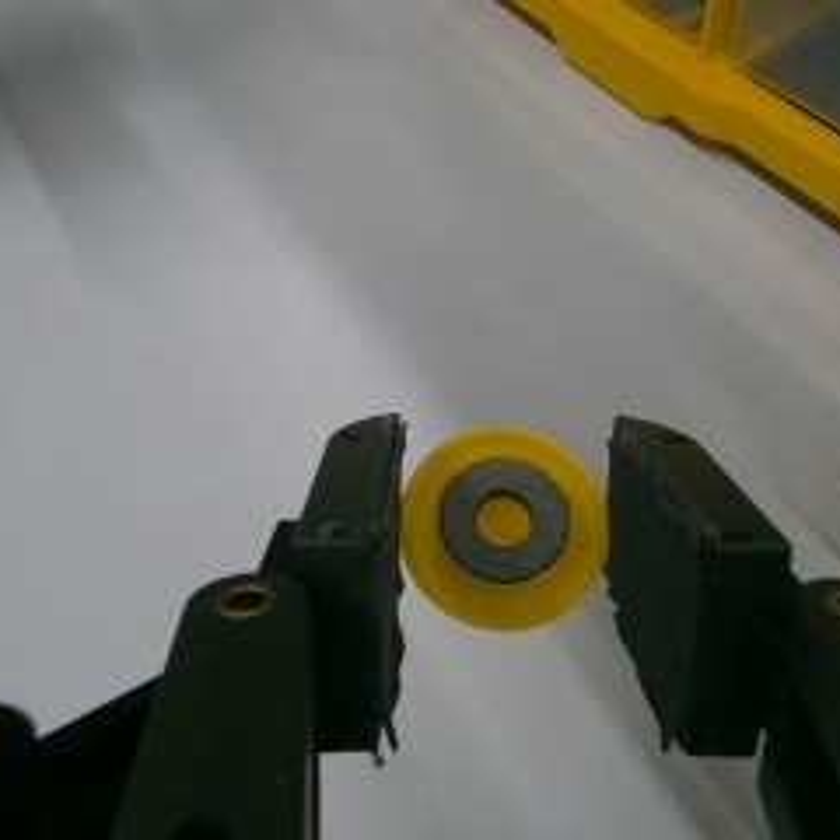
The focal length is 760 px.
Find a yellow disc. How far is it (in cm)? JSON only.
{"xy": [495, 603], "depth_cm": 8.5}
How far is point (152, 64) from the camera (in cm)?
32.6
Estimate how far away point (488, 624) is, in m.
0.085
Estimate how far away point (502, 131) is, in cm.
27.1
